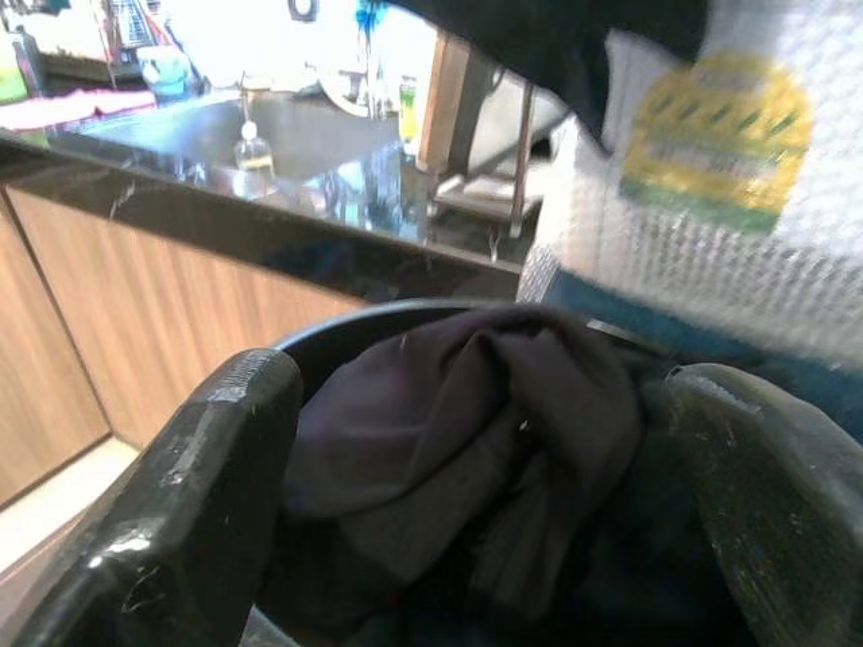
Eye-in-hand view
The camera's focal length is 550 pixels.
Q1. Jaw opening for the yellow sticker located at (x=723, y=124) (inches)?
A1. Looks like 3.3 in.

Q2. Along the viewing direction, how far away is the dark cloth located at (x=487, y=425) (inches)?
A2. It's roughly 9.9 in from the lens.

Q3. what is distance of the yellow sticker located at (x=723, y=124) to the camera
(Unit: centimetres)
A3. Maybe 27.9 cm.

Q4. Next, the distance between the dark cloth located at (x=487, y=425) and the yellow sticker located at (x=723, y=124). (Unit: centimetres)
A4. That's roughly 19.5 cm.

